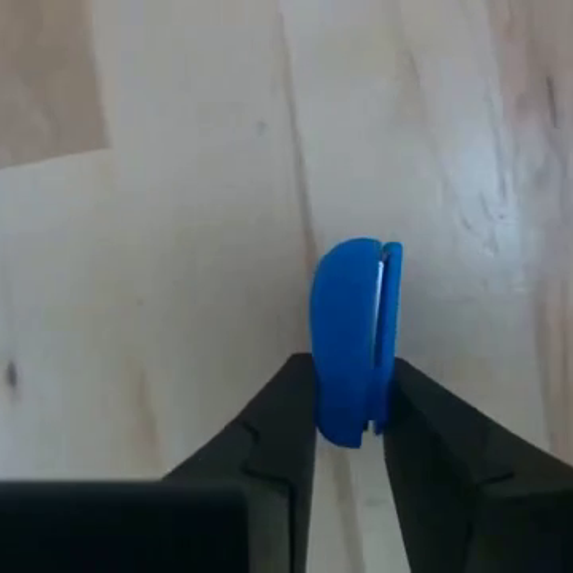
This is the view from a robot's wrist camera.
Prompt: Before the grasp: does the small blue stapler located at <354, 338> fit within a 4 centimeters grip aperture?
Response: Yes

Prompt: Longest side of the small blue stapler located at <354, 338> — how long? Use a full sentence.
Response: The overall length of the small blue stapler located at <354, 338> works out to 3.8 centimeters.

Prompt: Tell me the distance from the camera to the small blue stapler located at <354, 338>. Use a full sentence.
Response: From the lens, the small blue stapler located at <354, 338> is about 9.4 centimeters away.

